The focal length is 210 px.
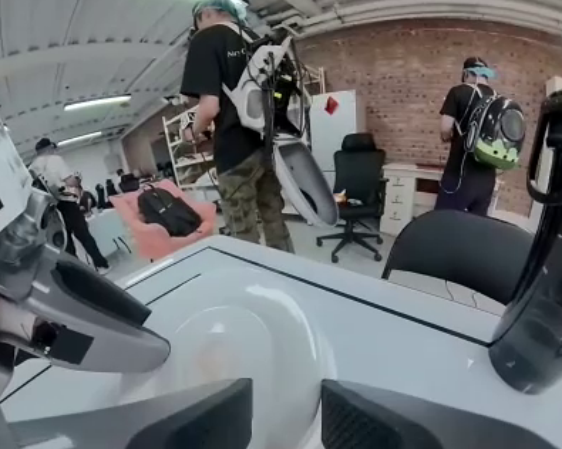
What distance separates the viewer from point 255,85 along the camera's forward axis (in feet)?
2.636

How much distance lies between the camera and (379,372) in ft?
0.397

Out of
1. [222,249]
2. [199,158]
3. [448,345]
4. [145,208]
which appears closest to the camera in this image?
[448,345]

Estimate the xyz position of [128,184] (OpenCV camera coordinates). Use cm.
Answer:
(-351.3, -107.6, 452.6)

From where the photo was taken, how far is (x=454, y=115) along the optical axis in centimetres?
110.5

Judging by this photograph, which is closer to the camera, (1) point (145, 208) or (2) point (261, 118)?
(2) point (261, 118)

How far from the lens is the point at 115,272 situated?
216.2 cm

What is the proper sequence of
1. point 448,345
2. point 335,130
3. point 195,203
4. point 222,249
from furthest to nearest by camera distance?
point 335,130 > point 195,203 > point 222,249 > point 448,345

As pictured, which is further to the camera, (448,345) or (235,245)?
(235,245)

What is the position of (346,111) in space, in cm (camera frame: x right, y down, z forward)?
(63.1, -114.5, 205.1)

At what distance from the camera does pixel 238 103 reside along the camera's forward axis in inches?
32.97

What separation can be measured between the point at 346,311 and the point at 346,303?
1.3 centimetres

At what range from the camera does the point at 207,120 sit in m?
0.908

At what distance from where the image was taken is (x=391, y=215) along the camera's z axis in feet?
7.103

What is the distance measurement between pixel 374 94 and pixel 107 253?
3981 millimetres

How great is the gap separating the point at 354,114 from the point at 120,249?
340.5 cm

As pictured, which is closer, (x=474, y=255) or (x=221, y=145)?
(x=474, y=255)

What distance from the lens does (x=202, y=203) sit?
1.838 meters

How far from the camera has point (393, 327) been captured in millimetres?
159

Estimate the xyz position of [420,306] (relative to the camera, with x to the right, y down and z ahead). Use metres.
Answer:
(0.137, 0.075, 0.176)

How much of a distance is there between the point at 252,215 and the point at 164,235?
79.4cm

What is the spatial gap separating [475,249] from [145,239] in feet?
6.029

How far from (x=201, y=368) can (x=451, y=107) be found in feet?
5.661
